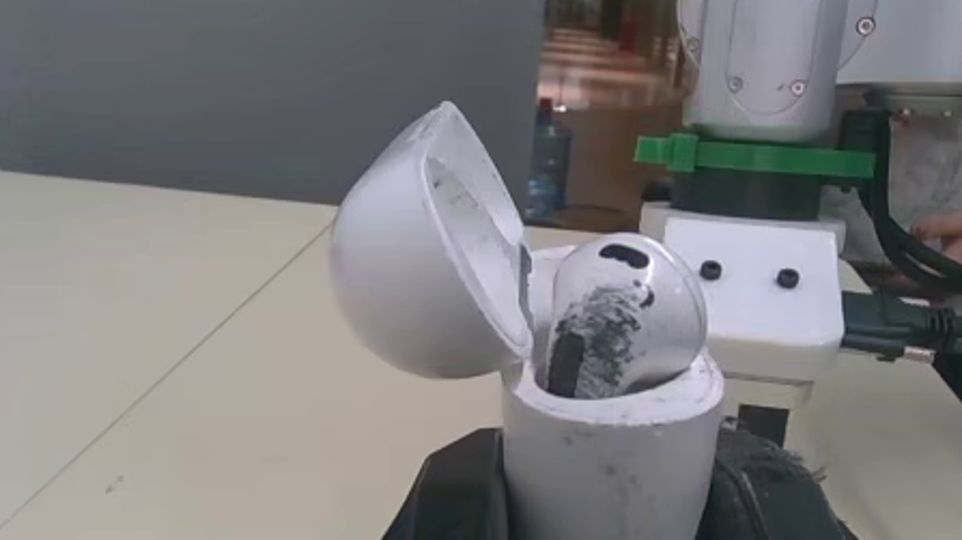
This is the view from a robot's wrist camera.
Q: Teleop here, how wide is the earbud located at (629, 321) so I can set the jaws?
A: 1.4 cm
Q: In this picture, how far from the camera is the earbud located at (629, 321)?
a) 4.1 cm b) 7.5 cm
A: b
